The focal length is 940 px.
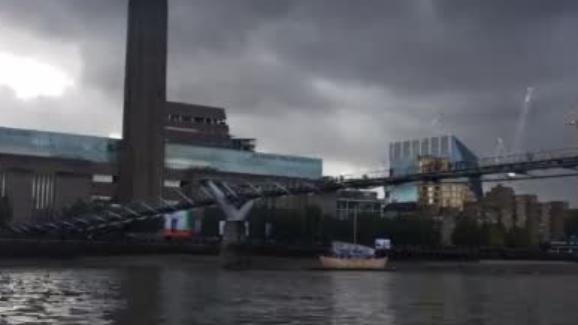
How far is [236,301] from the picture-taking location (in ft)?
216

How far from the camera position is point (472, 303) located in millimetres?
69844

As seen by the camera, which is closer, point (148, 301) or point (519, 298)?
point (148, 301)

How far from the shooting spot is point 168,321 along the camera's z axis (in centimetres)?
4699

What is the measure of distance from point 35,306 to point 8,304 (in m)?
1.94

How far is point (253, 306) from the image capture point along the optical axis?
61.2 meters

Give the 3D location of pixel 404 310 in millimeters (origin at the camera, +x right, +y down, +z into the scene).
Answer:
(7275, 9408, 59730)

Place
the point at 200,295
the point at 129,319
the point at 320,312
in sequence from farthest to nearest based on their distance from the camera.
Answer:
1. the point at 200,295
2. the point at 320,312
3. the point at 129,319

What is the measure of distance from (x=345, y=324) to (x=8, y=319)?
1676cm

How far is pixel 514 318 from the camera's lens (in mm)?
55435

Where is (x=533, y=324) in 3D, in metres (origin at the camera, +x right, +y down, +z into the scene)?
(13.25, 8.77, 51.16)

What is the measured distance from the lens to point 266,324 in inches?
1846

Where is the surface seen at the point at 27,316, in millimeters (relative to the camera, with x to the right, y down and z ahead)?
(-13135, 7771, 47177)

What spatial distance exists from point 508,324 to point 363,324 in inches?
323

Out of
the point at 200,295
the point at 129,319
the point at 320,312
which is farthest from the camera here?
the point at 200,295

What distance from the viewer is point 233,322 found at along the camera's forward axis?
4738 centimetres

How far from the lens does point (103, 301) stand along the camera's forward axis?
60971 mm

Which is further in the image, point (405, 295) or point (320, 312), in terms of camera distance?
point (405, 295)

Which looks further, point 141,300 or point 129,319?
point 141,300

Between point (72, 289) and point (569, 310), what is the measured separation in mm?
38596

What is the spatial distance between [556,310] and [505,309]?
3355 mm

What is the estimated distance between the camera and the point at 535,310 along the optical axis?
2493 inches

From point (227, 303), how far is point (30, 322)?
71.4 ft
